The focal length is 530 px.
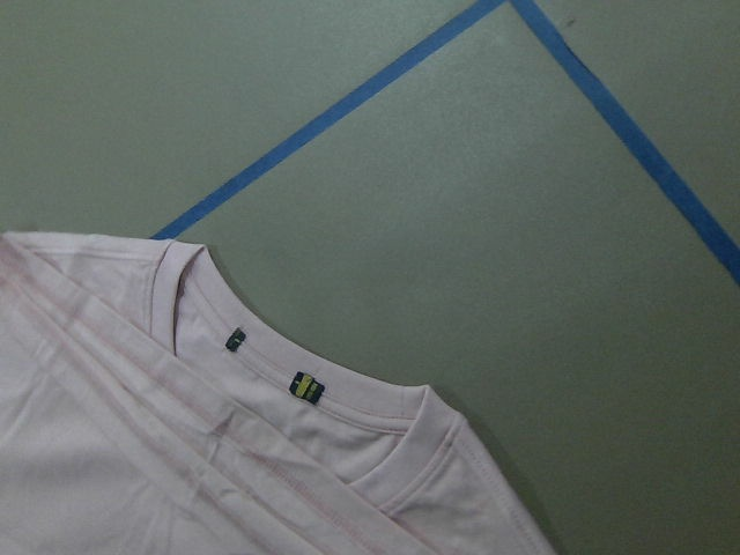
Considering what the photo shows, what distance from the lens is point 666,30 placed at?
0.262m

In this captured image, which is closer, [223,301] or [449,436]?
[449,436]

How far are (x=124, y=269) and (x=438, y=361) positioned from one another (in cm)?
20.0

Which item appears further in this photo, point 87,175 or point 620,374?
point 87,175

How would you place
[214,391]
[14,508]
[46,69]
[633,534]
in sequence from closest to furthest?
[633,534], [214,391], [14,508], [46,69]

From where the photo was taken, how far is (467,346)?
26.4 cm

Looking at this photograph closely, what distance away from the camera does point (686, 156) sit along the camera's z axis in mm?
250

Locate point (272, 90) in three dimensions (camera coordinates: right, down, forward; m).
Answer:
(-0.059, -0.111, 0.320)

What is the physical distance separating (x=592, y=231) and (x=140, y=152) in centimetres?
27.2

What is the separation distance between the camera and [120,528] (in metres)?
0.297

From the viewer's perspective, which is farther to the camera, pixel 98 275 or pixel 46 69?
pixel 46 69

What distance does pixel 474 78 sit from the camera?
286mm

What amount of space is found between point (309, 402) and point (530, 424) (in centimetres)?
11.1

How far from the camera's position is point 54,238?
34.7 cm

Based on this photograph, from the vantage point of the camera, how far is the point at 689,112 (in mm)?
253

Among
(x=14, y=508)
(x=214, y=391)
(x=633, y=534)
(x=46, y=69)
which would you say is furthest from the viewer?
(x=46, y=69)

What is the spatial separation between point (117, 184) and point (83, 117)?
60 mm

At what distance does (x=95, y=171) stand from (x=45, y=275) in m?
0.074

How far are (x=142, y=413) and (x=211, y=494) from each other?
0.062 meters

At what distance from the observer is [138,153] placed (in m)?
0.340

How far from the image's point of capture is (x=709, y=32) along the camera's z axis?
0.841 ft

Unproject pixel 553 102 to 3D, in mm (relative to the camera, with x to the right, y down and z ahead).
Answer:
(92, -88, 272)

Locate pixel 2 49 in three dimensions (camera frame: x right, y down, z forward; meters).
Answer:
(-0.272, -0.167, 0.391)
